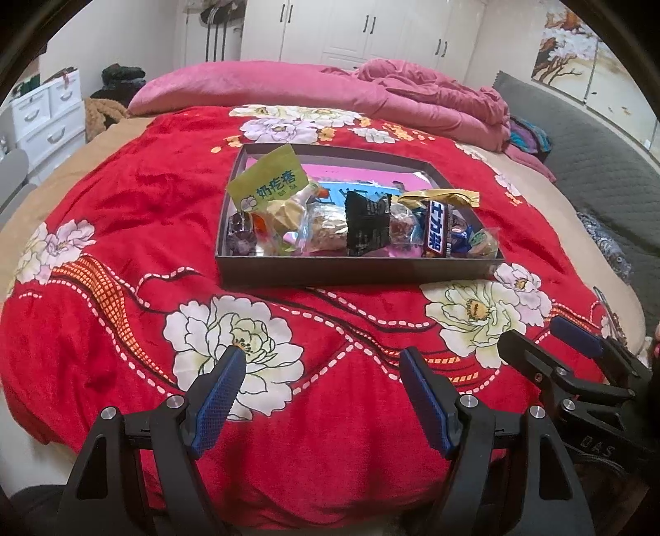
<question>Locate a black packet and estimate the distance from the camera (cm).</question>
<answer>x=367, y=226, 19.6 cm</answer>
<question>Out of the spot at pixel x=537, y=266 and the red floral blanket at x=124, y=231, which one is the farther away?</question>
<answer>the spot at pixel x=537, y=266</answer>
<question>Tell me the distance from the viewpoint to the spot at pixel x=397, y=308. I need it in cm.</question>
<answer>21.4 cm</answer>
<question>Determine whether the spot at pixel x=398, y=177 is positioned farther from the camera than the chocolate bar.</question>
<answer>yes</answer>
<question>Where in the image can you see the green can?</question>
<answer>This image doesn't seem to have a green can in it.</answer>
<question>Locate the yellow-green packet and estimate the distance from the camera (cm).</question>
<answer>x=269, y=182, 20.7 cm</answer>
